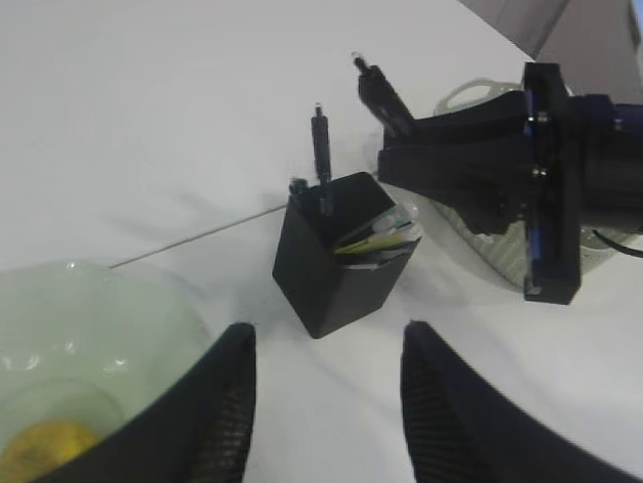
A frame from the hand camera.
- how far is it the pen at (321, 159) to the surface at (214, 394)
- About 28cm
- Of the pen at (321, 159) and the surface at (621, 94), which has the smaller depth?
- The pen at (321, 159)
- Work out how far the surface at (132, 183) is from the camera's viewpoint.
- About 48cm
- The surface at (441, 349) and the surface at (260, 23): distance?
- About 68cm
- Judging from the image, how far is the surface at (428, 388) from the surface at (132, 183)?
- About 44cm
